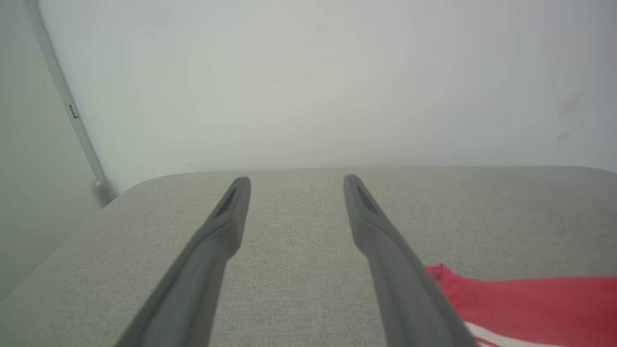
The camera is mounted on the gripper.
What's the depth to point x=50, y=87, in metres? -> roughly 0.547 m
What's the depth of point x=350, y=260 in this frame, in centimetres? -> roughly 27.5 cm
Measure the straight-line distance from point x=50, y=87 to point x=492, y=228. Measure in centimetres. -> roughly 95.5 cm
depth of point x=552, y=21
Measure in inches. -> roughly 21.8 in
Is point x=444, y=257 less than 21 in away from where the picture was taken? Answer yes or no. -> yes
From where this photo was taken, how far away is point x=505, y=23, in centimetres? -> roughly 55.5 cm
